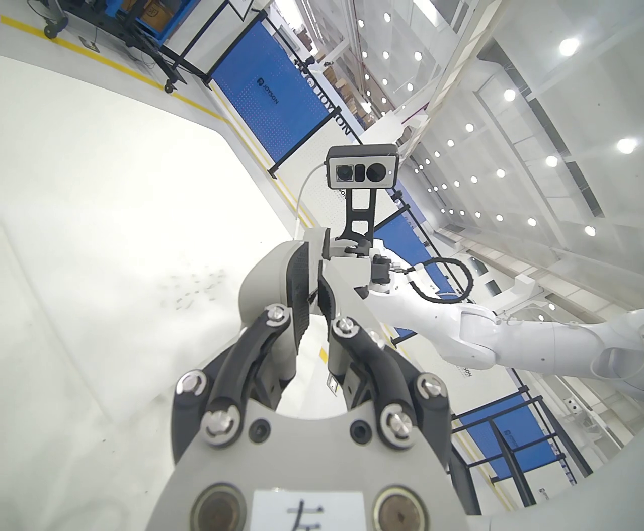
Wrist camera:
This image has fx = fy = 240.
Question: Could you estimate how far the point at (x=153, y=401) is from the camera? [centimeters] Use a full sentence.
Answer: Looking through the camera, the point at (x=153, y=401) is about 20.5 cm away.

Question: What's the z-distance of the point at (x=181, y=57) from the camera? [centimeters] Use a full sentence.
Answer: The distance between the lens and the point at (x=181, y=57) is 231.7 cm.

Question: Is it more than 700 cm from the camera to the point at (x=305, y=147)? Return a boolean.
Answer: False

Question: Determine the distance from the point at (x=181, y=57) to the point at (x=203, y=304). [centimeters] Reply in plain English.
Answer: Straight-line distance, the point at (x=181, y=57) to the point at (x=203, y=304): 320.9 cm.

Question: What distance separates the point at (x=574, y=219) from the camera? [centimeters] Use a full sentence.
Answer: Relative to the camera, the point at (x=574, y=219) sits at a depth of 464.0 cm.

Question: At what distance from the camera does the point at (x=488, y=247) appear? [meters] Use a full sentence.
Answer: The point at (x=488, y=247) is at a depth of 6.631 m.

